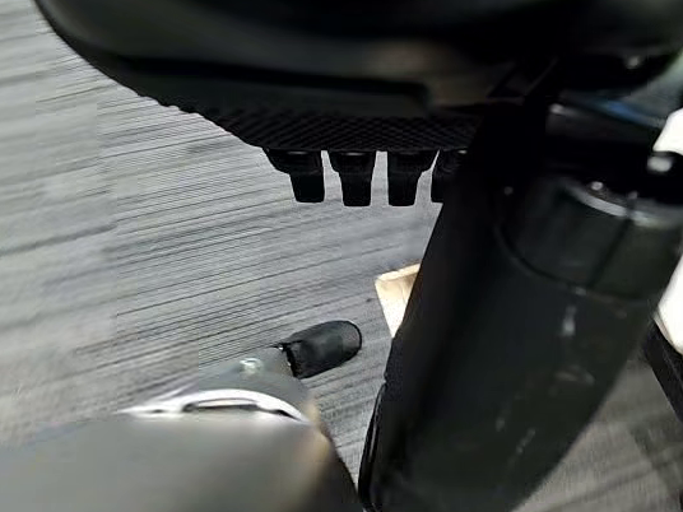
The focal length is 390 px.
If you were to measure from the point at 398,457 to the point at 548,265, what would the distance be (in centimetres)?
4.7

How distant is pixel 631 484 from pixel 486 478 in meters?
0.711

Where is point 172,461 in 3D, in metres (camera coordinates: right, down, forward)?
(-0.028, 0.035, 0.070)

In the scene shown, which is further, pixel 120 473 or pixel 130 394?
pixel 130 394

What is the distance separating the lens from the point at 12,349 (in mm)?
585

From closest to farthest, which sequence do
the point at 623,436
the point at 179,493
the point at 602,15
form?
the point at 602,15 < the point at 179,493 < the point at 623,436

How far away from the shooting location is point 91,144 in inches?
26.45

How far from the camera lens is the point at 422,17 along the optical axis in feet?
0.137

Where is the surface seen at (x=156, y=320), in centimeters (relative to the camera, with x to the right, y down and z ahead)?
(-26.6, 9.4, 59.4)

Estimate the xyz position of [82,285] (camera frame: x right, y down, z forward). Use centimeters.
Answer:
(-37.5, 4.4, 60.8)

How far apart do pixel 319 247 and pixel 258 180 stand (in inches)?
6.08

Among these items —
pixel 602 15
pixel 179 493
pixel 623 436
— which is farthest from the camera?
pixel 623 436

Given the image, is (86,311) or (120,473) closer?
(120,473)

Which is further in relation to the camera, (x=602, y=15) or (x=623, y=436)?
(x=623, y=436)

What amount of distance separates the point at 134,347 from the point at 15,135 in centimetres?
40.6

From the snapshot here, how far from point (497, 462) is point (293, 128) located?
71mm

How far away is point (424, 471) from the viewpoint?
0.216 feet

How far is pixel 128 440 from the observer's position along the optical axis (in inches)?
2.88

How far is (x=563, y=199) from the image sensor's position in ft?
0.124

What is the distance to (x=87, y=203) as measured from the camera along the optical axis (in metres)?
0.642

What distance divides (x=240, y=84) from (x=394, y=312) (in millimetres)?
558

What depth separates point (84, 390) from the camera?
0.572 metres

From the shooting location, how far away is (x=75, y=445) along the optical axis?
7.1 cm
